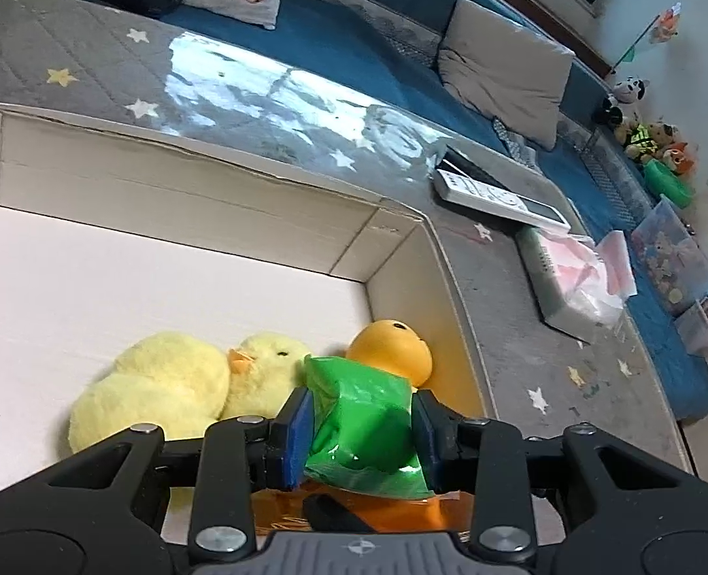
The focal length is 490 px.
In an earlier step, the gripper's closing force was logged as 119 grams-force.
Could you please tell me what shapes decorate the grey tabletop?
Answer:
It is decorated with scattered small stars.
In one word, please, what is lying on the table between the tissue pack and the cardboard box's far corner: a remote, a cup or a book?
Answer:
Remote
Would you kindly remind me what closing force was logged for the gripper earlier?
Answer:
119 grams-force
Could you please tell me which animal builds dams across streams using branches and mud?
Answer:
The beaver
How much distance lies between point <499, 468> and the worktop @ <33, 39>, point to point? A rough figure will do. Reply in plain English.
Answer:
17 inches
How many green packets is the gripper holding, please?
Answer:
Just one
